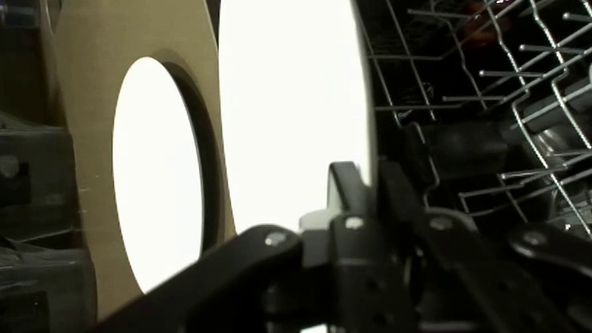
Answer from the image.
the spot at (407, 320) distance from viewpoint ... 92 mm
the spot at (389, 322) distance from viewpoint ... 90 mm
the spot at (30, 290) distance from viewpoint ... 687 mm
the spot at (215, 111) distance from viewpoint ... 374 mm
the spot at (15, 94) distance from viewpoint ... 915 mm
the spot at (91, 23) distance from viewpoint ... 631 mm
